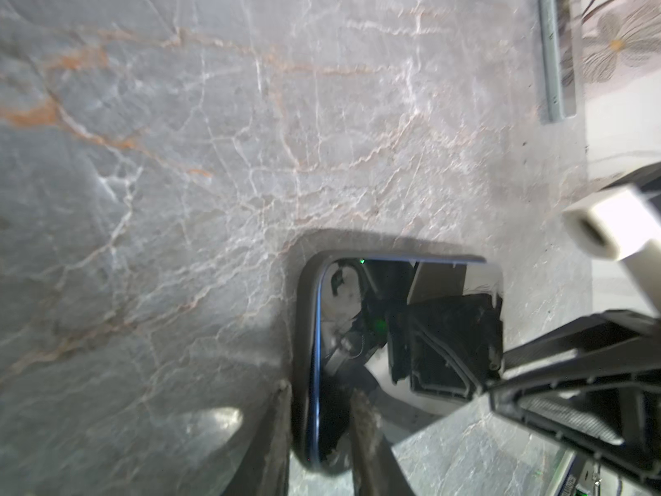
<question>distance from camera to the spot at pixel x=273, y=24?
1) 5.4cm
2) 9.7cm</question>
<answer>2</answer>
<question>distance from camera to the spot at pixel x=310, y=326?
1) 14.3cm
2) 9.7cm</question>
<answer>2</answer>
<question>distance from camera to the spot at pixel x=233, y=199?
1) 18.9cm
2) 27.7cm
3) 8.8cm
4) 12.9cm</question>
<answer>3</answer>
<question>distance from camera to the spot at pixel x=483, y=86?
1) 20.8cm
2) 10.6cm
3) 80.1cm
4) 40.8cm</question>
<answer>1</answer>
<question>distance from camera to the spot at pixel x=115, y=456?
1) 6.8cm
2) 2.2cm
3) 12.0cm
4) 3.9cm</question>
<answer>1</answer>
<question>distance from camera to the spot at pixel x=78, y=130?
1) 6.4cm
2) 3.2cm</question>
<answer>1</answer>
